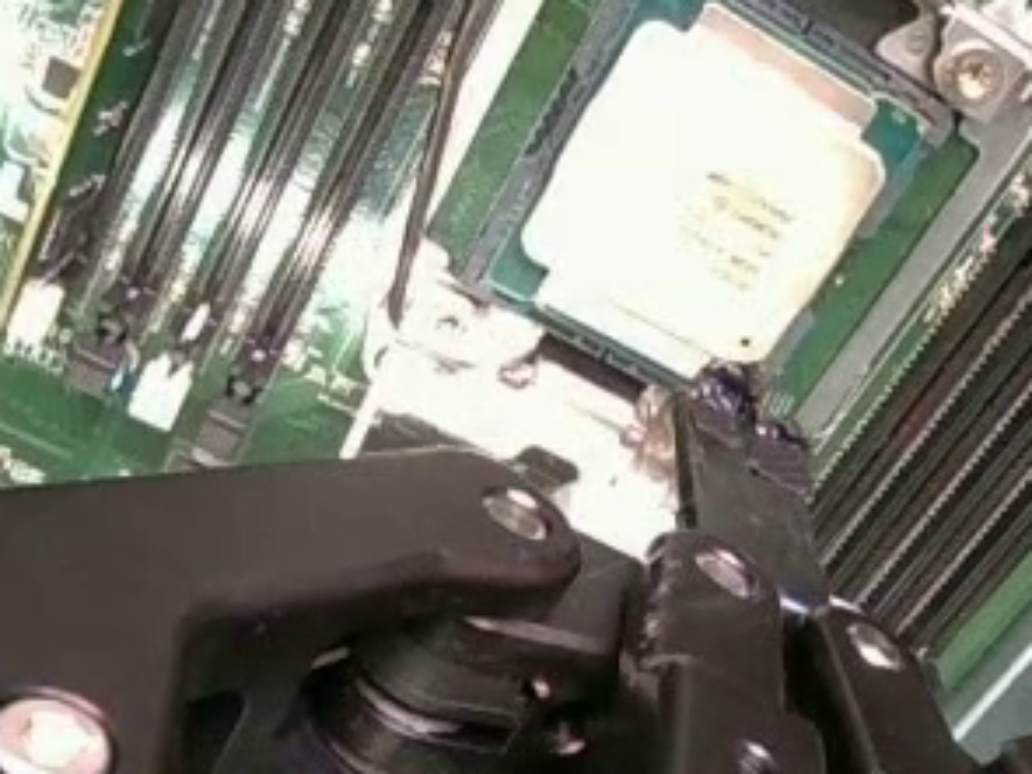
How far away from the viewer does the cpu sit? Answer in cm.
19.9
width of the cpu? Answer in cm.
4.2
